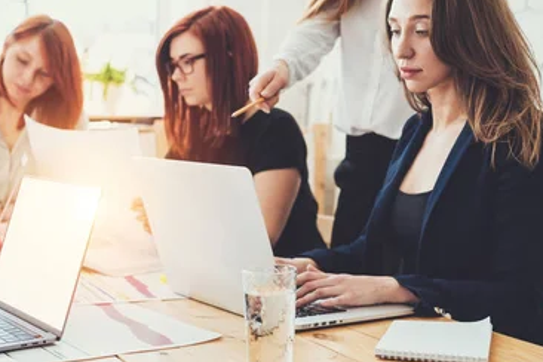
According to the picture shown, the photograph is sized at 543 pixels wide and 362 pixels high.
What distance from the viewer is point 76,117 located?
2.32 m

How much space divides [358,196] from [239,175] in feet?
3.19

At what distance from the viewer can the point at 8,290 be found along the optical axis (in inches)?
48.3

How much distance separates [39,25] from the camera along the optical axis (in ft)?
7.50

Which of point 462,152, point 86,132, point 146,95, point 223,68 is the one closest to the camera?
point 462,152

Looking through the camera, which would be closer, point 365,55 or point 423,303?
point 423,303

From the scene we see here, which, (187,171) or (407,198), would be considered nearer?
(187,171)

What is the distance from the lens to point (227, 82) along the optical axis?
2.03m

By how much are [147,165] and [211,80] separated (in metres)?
0.76

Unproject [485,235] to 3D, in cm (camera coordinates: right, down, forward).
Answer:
(35, 9, 136)

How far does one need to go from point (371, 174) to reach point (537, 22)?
1.08 metres

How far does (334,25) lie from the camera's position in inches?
82.1

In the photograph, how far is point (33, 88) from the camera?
2.30 meters

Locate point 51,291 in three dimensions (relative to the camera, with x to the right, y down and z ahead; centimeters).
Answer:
(-30, 15, 112)

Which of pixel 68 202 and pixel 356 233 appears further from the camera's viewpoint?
pixel 356 233

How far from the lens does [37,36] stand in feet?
7.42

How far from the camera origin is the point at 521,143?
1.33m

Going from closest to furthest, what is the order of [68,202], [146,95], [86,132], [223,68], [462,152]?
[68,202] < [462,152] < [86,132] < [223,68] < [146,95]

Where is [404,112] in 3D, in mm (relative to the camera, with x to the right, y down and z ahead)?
(314, -163, 1978)

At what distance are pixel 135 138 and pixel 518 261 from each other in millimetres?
789

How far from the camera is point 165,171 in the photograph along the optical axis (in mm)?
1254

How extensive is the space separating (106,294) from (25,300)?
0.20 m

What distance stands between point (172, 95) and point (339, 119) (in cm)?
42
